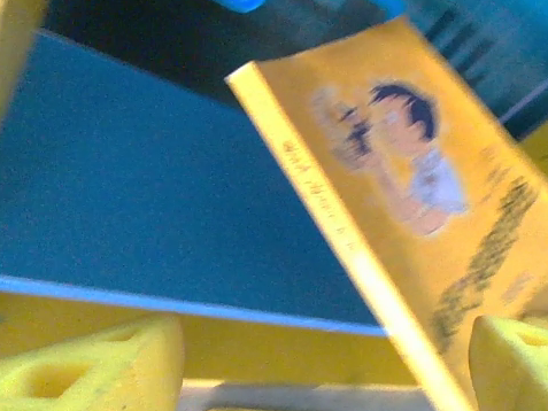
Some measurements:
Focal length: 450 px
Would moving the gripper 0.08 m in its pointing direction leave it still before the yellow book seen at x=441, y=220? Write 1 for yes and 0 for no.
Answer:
1
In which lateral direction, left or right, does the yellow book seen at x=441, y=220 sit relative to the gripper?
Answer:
right
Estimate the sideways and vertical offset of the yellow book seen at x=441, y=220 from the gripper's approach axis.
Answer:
right: 0.061 m, then down: 0.058 m
